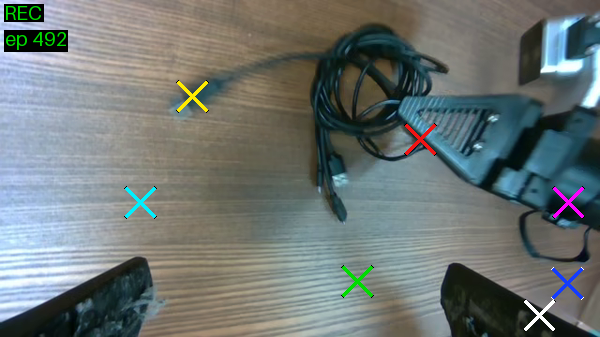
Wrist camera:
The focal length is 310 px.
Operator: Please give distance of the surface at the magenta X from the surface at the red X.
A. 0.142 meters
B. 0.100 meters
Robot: B. 0.100 meters
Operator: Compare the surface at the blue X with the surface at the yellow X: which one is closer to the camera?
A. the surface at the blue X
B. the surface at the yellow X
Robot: B. the surface at the yellow X
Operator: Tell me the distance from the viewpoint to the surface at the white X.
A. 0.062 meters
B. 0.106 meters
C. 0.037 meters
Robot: A. 0.062 meters
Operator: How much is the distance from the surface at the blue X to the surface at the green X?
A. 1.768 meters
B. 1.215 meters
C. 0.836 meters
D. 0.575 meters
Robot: D. 0.575 meters
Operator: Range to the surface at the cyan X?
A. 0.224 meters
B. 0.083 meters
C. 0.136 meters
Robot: A. 0.224 meters
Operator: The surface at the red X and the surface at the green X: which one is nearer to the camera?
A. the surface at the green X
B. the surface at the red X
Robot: B. the surface at the red X
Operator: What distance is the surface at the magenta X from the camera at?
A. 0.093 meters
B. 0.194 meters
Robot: B. 0.194 meters
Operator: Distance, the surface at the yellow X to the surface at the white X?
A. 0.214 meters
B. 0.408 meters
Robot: A. 0.214 meters
